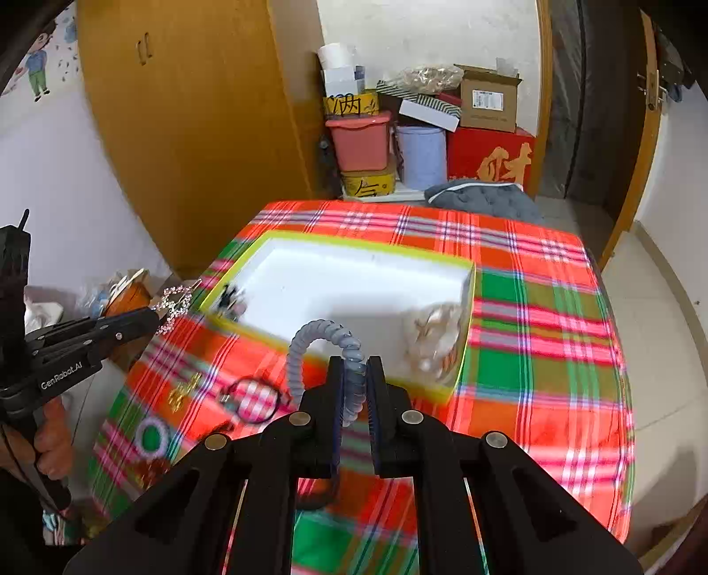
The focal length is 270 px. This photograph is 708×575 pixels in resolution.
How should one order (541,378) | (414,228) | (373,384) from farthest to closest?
(414,228) → (541,378) → (373,384)

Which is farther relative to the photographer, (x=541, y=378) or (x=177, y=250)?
(x=177, y=250)

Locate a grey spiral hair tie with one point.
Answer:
(306, 340)

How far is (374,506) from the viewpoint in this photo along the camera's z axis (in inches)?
6.30

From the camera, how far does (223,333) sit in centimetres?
29.1

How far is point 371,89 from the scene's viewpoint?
32.06 inches

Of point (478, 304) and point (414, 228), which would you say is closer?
point (478, 304)

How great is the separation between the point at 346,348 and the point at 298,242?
0.863 ft

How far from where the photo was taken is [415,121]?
0.81 m

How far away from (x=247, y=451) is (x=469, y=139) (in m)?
1.14

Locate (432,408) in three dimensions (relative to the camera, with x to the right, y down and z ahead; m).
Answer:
(0.067, 0.095, 0.209)

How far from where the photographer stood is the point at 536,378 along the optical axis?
204mm

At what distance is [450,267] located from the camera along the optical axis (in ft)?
0.94

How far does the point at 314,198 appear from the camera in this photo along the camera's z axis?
80.9 centimetres

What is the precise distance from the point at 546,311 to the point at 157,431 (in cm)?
45.0

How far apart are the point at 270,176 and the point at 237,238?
0.40 metres

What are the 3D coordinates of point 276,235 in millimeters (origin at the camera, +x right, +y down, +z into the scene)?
(-107, -85, 364)

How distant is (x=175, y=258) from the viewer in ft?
3.43
